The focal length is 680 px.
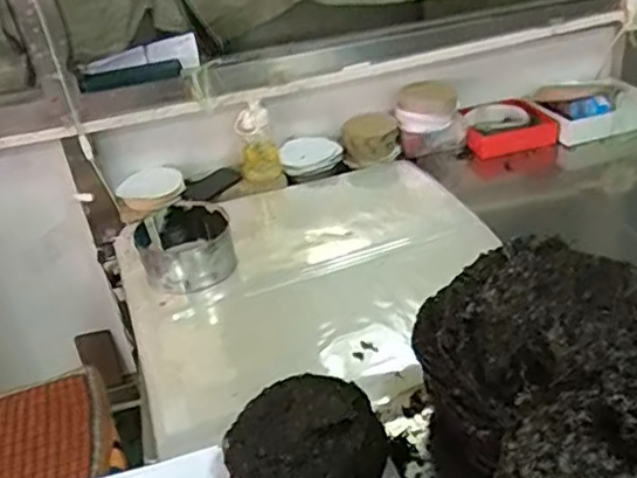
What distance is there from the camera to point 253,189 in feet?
5.570

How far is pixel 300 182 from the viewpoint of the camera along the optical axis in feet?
5.631

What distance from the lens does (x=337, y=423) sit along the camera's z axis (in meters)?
0.908

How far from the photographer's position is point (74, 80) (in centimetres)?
146.9

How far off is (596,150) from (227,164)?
0.969 metres

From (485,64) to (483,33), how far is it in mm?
82

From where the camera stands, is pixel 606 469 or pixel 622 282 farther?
pixel 622 282

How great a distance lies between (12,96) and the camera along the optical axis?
1.438m

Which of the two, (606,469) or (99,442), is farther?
(99,442)

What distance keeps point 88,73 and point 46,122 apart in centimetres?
14.0

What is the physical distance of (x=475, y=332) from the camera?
2.326 feet

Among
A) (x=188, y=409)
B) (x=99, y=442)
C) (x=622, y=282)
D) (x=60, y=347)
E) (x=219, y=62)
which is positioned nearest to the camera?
(x=622, y=282)

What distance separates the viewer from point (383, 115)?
1756 millimetres

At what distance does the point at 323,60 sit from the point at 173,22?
0.371 m

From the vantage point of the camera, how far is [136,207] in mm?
1596

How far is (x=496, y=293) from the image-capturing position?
0.723 meters

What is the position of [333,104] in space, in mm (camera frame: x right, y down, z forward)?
(39, -341, 1735)

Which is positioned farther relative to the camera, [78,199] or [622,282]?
[78,199]

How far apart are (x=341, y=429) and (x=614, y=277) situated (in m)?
0.434

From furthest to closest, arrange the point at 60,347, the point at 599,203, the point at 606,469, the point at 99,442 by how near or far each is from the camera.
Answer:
the point at 599,203 > the point at 60,347 > the point at 99,442 > the point at 606,469

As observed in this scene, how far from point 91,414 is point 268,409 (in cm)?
51.7

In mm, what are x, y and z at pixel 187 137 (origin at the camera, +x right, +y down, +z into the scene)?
(-310, -241, 1621)

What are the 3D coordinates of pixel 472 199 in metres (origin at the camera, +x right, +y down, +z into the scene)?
(0.412, -0.106, 1.827)
